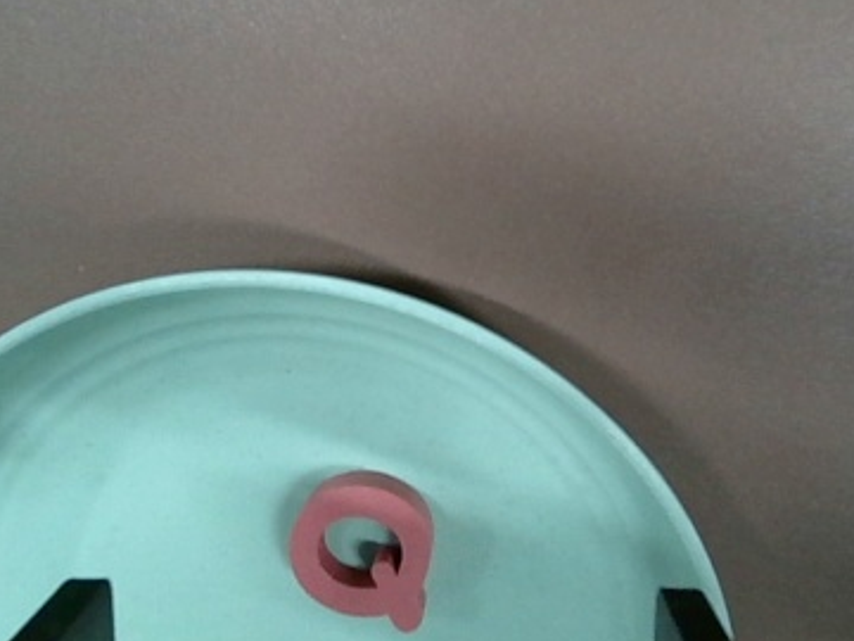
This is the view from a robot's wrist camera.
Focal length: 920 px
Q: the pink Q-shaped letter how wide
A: Close to 0.03 metres.
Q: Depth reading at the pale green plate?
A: The camera is 0.21 metres from the pale green plate.
